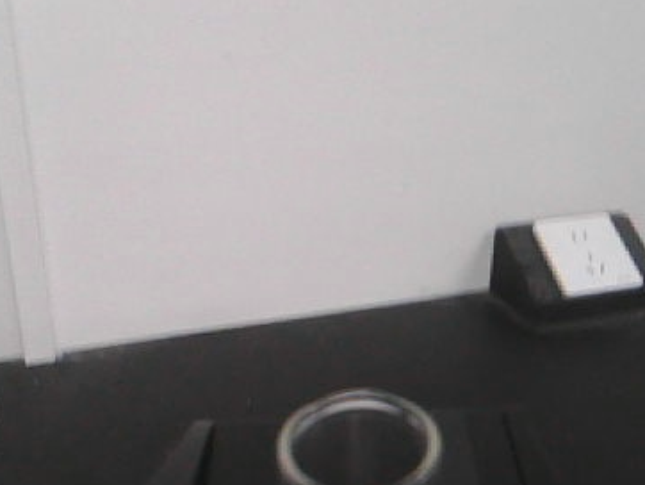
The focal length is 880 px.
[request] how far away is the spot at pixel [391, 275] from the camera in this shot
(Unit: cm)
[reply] 83.8
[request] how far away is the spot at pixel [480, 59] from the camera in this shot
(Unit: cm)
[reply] 78.5
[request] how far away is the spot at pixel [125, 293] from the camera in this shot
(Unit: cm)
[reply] 75.9
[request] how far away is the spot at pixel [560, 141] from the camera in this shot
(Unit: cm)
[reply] 84.2
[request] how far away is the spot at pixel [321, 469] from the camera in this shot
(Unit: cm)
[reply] 9.8
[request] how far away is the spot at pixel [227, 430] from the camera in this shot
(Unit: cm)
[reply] 11.4
